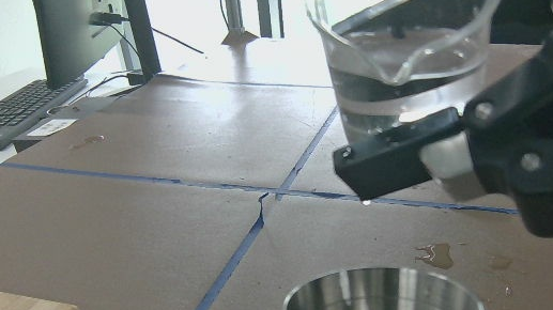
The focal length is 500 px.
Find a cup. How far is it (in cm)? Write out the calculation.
Position in the image: (402, 21)
Edges: (324, 49), (487, 49)
Apparent size = 487 - 324 = 163 px
Physical size: about 4.6 cm
Distance = focal length * physical size / apparent size = 500 * 4.6 / 163 = 14.1 cm
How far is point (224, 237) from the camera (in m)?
0.501
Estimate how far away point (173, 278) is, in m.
0.447
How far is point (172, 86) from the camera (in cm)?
95.1
